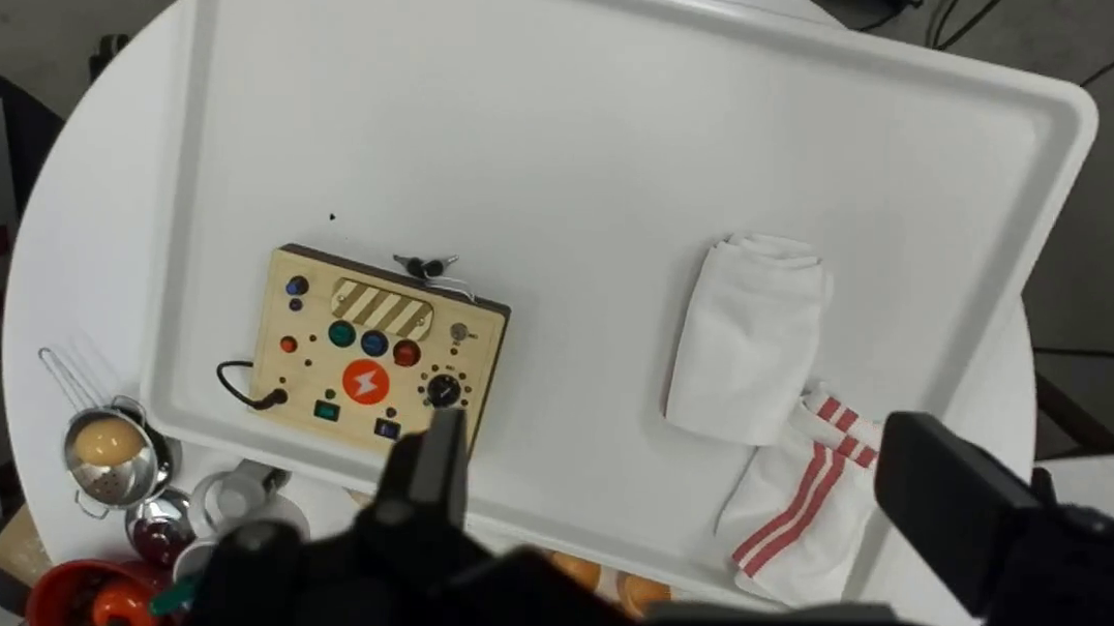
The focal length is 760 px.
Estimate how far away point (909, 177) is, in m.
0.563
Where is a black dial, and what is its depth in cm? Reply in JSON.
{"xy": [445, 389], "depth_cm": 61.5}
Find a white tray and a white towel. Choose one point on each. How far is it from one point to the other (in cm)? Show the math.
White tray: pixel (550, 127), depth ≈ 57.9 cm
White towel: pixel (748, 345), depth ≈ 56.9 cm
Offset in the image plane ≈ 22.2 cm
Depth offset = 57.9 − 56.9 = 1.0 cm
Distance = √(offset in the image plane² + depth offset²) = √(22.2² + 1.0²) = 22.2 cm
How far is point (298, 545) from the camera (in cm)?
10.6
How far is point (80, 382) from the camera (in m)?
0.722
